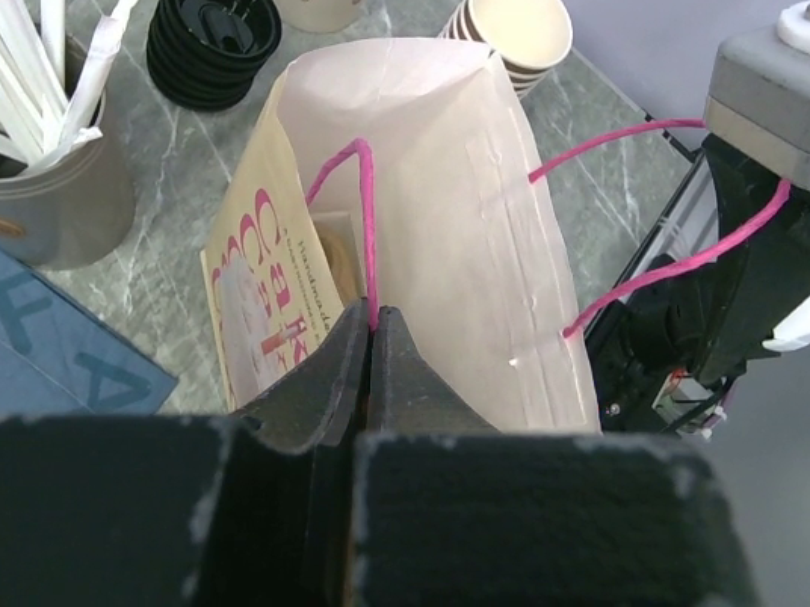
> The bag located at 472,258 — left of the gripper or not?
No
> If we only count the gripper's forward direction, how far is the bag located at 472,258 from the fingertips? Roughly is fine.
10 centimeters
